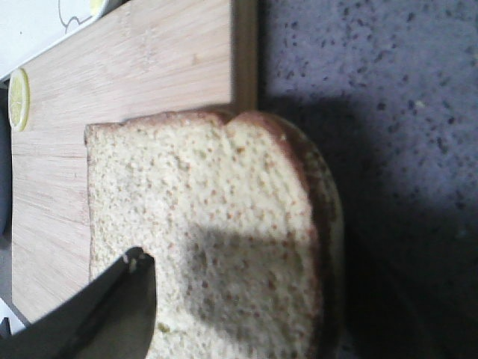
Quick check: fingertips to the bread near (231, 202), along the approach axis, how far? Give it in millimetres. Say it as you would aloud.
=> nine millimetres
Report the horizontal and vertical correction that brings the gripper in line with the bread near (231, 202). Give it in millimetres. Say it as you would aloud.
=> five millimetres to the left, twenty millimetres up
